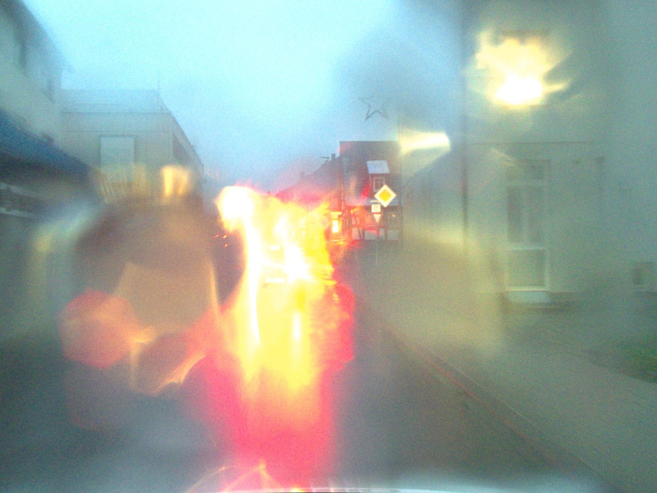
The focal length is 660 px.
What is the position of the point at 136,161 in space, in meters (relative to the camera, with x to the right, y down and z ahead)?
(-15.49, -6.51, 53.06)

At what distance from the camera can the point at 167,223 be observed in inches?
2119

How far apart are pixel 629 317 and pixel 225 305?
9.63 meters

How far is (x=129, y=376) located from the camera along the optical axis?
7.51m

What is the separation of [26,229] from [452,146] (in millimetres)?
15017

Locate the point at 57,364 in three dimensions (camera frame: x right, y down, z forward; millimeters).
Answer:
(-7389, 3055, 17917)

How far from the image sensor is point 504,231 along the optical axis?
46.0ft

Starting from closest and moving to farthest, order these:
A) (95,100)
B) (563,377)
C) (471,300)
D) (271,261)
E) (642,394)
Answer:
1. (642,394)
2. (563,377)
3. (471,300)
4. (271,261)
5. (95,100)

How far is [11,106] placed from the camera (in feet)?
81.8

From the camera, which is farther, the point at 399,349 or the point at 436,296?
the point at 399,349

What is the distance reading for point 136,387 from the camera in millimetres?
6924

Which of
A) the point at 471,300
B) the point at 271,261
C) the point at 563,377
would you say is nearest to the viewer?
the point at 563,377

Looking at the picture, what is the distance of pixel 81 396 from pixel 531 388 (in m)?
4.51

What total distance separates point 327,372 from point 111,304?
40.0ft

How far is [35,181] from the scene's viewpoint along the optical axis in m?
22.8

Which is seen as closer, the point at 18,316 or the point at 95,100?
the point at 18,316

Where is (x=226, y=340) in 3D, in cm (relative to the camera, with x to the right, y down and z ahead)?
(-153, 135, 994)

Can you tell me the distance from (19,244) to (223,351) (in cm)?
1543

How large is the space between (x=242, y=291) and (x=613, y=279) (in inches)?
356

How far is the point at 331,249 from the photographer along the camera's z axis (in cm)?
4160

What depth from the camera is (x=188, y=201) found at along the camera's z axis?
226 feet

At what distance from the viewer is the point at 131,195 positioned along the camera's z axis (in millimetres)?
53080
